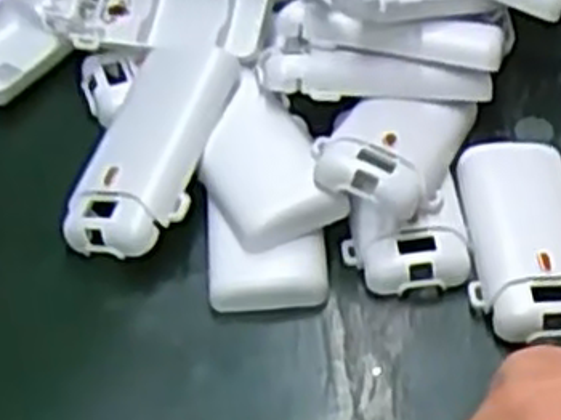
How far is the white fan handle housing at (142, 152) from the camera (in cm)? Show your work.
Endpoints: (207, 46), (103, 253)
Physical size ≈ 9.0 cm
Size in pixels = √((207 − 103)² + (253 − 46)²) = 232 px
Focal length ≈ 1020 px
Depth = focal length × physical size / size in pixels = 1020 × 9.0 / 232 = 39.6 cm
